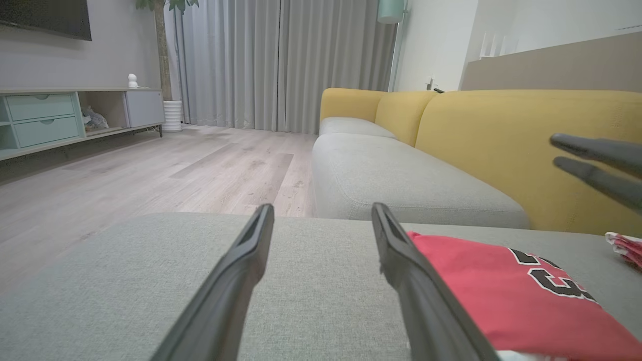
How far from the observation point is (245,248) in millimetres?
78

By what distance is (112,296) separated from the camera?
0.787ft

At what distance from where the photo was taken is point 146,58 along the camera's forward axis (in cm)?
265.9

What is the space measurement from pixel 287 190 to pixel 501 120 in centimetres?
110.7

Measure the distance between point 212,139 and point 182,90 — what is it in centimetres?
134.3

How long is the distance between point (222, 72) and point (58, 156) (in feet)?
7.348

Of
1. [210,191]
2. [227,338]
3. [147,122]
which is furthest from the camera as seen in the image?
[147,122]

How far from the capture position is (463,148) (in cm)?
108.6

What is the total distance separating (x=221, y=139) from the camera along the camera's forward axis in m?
2.741

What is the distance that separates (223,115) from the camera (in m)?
3.567

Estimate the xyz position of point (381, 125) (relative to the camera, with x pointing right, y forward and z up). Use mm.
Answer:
(600, 2408, 647)

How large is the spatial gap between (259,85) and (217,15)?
1.001m

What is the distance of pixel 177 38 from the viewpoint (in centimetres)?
321.9

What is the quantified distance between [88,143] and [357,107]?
2.631 m

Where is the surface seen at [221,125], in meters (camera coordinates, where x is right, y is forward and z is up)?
(-1.479, 3.618, 0.983)

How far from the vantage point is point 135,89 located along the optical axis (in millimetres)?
2125

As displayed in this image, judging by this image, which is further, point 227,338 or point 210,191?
point 210,191

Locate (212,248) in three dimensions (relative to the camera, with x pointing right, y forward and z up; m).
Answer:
(-0.145, 0.326, -0.077)

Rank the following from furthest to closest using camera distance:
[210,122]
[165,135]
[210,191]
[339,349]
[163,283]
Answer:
1. [210,122]
2. [165,135]
3. [210,191]
4. [163,283]
5. [339,349]

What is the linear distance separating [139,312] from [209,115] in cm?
384.7

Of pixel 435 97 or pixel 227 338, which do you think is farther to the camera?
pixel 435 97

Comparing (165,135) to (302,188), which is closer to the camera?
(302,188)

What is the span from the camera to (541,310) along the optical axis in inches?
8.13
